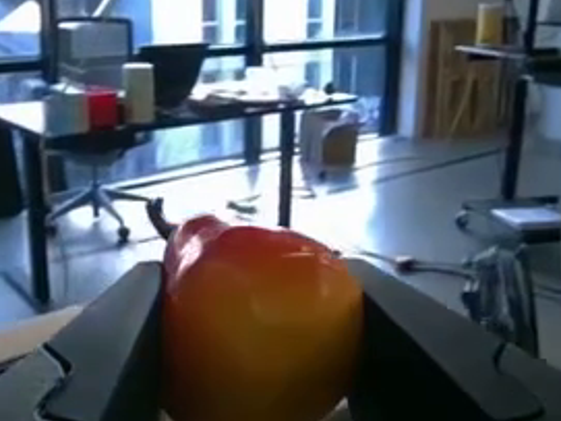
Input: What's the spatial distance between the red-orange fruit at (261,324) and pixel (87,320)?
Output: 2 cm
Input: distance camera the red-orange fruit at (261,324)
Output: 9 cm
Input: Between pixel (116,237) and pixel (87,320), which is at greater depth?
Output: pixel (116,237)
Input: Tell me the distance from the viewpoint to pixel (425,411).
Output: 8 cm
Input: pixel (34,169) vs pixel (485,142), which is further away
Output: pixel (485,142)
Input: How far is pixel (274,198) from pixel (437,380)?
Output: 415 cm
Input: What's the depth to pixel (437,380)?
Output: 7 cm
